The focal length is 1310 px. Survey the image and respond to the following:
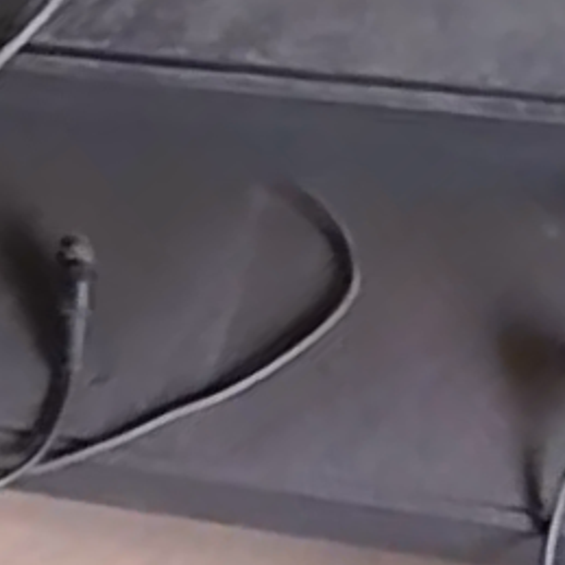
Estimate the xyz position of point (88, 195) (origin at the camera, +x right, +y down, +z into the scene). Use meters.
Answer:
(-0.128, -0.058, 0.860)

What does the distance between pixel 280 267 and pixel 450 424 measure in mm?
154

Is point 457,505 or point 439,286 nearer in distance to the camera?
point 457,505

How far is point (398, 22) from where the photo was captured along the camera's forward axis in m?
0.524

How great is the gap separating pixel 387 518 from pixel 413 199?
0.227m

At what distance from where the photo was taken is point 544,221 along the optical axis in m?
0.852

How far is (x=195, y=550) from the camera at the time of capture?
923 mm

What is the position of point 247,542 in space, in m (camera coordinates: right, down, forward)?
(-0.024, 0.179, 0.927)

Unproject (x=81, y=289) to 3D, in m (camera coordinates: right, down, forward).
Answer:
(-0.121, 0.004, 0.793)

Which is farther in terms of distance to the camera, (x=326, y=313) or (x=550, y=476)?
(x=326, y=313)

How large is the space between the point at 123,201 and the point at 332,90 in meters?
0.379

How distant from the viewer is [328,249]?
0.833 metres

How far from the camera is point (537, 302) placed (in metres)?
0.808

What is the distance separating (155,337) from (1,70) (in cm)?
29.8

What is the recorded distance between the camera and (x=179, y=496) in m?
0.747

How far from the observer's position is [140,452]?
741mm

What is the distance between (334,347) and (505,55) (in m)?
0.305

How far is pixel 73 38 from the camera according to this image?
0.529 m

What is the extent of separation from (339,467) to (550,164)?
0.277m

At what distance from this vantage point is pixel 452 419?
744mm
